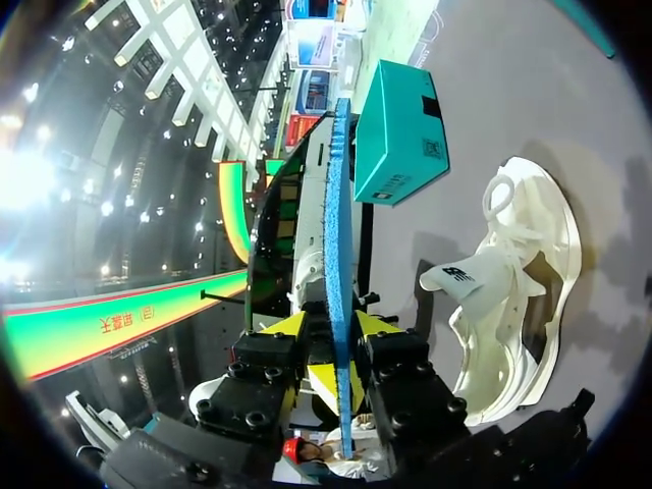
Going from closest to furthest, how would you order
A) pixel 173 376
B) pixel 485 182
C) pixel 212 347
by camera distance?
pixel 485 182
pixel 173 376
pixel 212 347

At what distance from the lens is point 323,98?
6.105 m

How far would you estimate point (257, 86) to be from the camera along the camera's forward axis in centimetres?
622.6

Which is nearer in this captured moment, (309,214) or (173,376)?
(309,214)

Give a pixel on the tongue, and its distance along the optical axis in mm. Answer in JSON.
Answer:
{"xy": [458, 278], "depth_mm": 125}

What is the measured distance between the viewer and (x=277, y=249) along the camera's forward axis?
268.4 centimetres

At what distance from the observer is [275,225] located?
8.819ft

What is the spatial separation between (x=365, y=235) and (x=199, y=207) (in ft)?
18.102

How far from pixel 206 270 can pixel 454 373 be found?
7.397m

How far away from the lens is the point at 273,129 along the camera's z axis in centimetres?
674.3

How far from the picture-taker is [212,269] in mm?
6438

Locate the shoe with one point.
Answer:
(520,295)

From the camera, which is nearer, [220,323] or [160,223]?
[160,223]

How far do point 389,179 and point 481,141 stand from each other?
24.6 cm

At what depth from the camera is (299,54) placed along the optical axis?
5.115 m

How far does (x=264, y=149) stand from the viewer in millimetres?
6753

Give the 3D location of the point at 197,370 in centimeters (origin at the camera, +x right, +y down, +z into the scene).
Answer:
(-446.9, 461.4, 528.5)

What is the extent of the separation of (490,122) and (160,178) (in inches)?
245.66

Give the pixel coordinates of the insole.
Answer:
(338,204)

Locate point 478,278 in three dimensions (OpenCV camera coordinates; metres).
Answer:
(0.104, 0.030, 0.122)
